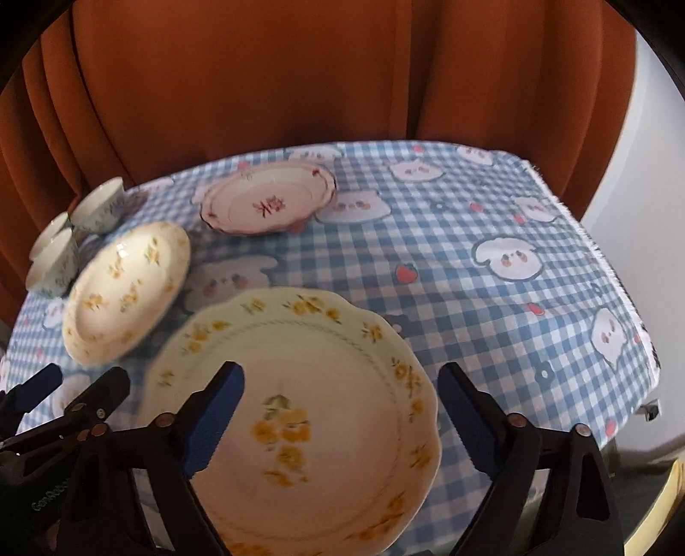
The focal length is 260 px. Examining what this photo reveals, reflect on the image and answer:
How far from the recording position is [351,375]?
19.1 cm

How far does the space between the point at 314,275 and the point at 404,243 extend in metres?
0.112

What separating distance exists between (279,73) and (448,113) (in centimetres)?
33.6

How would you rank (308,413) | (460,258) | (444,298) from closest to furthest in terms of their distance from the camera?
(308,413) → (444,298) → (460,258)

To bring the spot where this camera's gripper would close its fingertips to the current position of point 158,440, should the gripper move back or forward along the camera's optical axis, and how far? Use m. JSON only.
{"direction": "back", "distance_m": 0.072}

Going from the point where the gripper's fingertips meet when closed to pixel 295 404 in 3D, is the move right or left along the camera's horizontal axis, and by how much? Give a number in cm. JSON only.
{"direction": "left", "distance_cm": 3.5}

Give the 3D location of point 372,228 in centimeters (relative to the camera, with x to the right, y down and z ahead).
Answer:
(3.8, -7.8, 31.0)

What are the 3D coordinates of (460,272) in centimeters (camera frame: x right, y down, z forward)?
(13.0, -2.3, 26.6)

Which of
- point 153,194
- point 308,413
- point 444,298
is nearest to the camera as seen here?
point 308,413

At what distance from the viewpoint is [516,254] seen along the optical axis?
28.7 cm

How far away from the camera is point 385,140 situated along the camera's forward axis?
0.461 metres

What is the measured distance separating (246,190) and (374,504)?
397 mm

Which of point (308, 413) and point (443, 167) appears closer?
point (308, 413)

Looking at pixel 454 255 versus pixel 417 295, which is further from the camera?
pixel 454 255

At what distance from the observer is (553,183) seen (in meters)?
0.398

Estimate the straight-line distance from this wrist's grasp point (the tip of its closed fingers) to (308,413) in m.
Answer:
0.074

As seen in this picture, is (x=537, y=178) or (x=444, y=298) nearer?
(x=444, y=298)

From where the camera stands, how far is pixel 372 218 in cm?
32.2

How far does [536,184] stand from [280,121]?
1.772 feet

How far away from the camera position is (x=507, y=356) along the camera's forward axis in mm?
206

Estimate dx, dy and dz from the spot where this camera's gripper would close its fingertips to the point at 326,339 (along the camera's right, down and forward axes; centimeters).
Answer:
(-1.2, 0.0, 7.4)

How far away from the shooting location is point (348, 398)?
18.3 centimetres

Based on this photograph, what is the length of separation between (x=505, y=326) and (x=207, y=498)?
29.9 cm

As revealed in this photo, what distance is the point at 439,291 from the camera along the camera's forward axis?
9.91 inches

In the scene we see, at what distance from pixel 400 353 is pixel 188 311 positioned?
20.8 centimetres

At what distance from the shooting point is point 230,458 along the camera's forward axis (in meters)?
0.152

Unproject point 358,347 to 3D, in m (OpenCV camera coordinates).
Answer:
(0.013, 0.040, 0.195)
